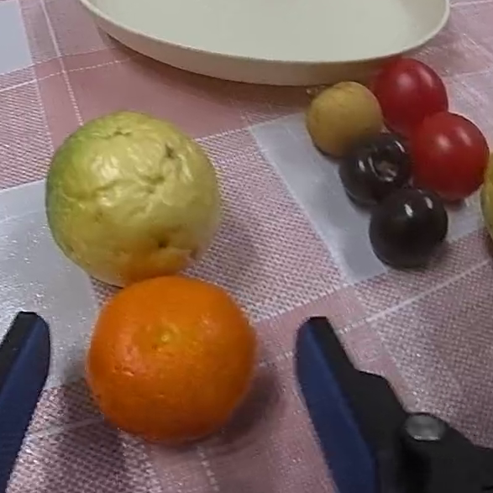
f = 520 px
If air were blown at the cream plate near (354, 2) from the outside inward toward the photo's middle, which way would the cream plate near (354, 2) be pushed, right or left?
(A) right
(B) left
(B)
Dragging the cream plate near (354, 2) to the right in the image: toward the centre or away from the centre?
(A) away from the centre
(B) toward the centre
(A)
